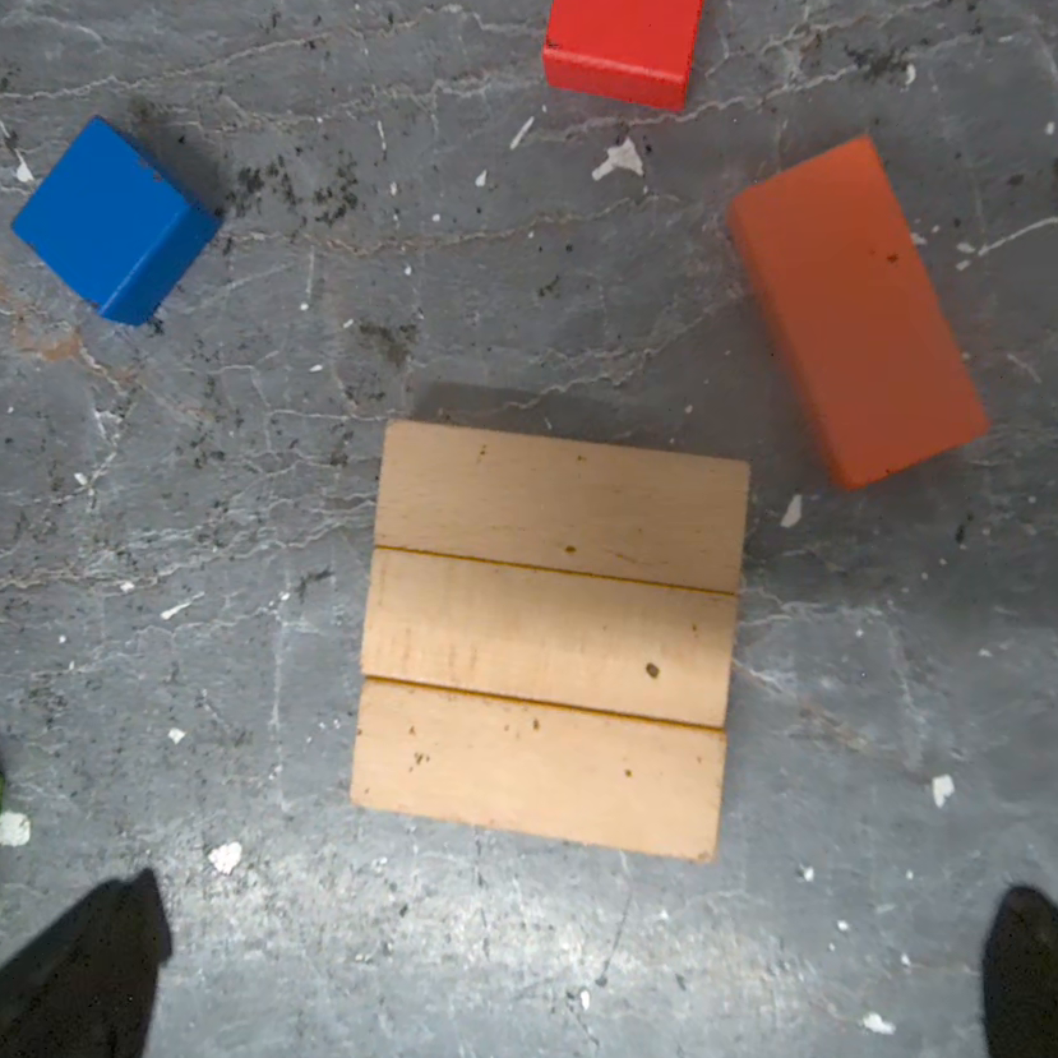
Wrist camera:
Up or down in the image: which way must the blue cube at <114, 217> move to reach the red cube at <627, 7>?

up

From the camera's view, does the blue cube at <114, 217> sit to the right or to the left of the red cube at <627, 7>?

left

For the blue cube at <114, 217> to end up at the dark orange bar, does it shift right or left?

right

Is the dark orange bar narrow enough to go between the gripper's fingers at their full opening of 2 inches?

yes

